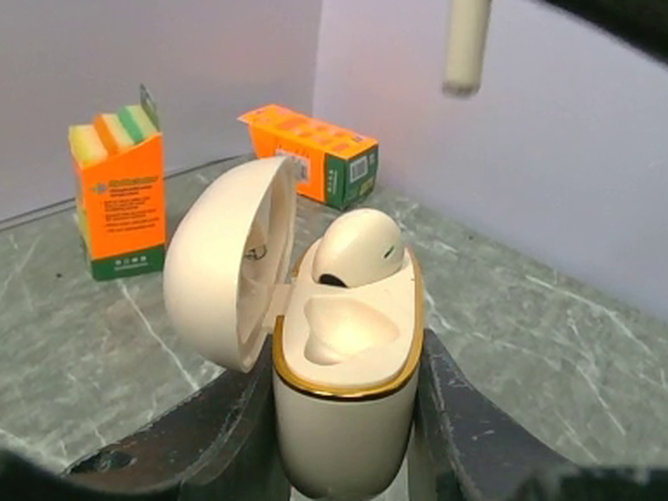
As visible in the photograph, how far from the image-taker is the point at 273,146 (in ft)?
2.679

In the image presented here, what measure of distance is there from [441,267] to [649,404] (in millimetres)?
249

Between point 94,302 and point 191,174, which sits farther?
point 191,174

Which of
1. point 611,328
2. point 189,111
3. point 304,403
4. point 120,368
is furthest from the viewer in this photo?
point 189,111

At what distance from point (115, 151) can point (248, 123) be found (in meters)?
0.261

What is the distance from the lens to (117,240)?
0.626 metres

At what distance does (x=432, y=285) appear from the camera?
0.688 metres

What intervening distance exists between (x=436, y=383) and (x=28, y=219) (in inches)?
27.72

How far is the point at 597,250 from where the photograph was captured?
2.464ft

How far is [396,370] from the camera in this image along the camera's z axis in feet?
0.337

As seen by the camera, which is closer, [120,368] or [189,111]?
[120,368]

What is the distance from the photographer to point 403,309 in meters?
0.115

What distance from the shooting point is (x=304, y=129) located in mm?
822

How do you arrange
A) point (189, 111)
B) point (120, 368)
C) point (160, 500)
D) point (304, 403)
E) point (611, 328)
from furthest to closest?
point (189, 111), point (611, 328), point (120, 368), point (304, 403), point (160, 500)

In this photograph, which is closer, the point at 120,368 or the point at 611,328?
the point at 120,368

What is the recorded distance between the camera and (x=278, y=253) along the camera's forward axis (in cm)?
12.0

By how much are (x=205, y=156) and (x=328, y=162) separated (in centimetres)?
19.1

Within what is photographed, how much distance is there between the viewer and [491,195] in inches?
32.31

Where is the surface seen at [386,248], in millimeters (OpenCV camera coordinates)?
(9, 0, 122)

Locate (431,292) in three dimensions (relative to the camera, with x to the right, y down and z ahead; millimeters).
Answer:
(98, 42, 679)

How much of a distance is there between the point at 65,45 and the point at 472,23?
2.236 feet

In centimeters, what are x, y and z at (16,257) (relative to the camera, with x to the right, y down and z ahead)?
(-29.7, 0.7, 65.8)

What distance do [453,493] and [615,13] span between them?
8.7cm
